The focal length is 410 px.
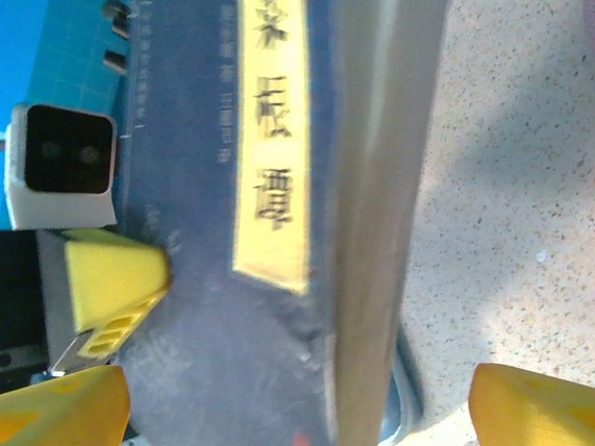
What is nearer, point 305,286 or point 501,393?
point 501,393

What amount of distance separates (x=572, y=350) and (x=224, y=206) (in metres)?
0.262

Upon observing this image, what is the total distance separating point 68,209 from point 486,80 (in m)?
0.368

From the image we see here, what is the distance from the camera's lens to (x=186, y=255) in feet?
0.456

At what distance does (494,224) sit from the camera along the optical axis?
13.37 inches

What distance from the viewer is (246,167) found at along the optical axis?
0.116m

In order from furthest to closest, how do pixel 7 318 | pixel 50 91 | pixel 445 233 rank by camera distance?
1. pixel 50 91
2. pixel 445 233
3. pixel 7 318

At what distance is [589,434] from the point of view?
6.1 centimetres

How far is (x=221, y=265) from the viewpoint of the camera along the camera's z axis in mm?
126

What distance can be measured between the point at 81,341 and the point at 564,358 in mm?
288

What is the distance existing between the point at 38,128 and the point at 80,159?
0.075 ft

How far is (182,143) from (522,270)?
0.278 metres

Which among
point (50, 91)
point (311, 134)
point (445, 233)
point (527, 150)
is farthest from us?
point (50, 91)

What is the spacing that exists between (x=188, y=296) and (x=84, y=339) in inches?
1.80

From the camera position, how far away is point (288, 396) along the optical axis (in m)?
0.110

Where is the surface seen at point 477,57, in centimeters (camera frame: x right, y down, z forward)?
(17.6, -16.1, 40.2)

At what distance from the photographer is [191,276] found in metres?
0.137

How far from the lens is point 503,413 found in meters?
0.079

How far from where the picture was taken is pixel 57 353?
0.156 meters

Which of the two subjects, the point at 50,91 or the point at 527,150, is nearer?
the point at 527,150

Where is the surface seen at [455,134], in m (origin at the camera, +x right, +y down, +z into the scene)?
(0.155, -0.086, 0.402)

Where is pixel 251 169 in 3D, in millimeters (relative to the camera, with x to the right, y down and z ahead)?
(-13, -15, 114)

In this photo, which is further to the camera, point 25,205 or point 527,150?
point 527,150
